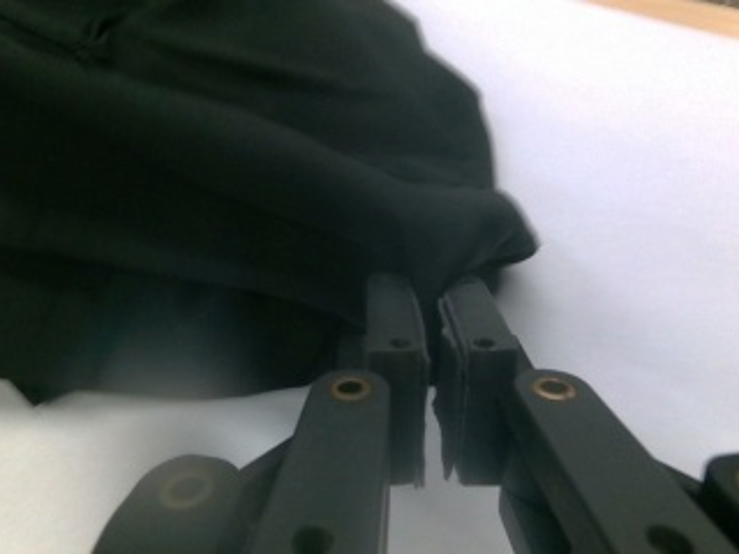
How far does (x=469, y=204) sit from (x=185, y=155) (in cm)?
8.3

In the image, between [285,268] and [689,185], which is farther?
[689,185]

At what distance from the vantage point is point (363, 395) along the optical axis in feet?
0.223

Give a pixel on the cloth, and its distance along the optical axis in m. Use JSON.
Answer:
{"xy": [176, 148], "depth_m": 0.146}

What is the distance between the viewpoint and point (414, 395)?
0.255 feet

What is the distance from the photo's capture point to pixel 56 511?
13.6 cm

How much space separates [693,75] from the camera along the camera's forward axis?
262 millimetres

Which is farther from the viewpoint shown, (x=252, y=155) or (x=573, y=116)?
(x=573, y=116)

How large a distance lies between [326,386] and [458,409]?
0.075 ft

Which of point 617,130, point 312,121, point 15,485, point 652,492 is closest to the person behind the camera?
point 652,492

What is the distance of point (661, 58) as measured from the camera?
27.3 centimetres

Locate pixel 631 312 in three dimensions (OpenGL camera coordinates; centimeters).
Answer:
(8.8, -1.2, -16.8)

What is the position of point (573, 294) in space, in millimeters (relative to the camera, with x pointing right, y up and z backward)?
(71, -6, -174)

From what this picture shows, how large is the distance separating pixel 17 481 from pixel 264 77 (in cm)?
15.0

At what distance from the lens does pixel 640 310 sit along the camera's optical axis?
168 millimetres

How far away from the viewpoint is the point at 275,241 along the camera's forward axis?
14.4cm

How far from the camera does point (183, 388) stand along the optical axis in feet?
0.465

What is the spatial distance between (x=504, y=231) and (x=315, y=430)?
0.343ft
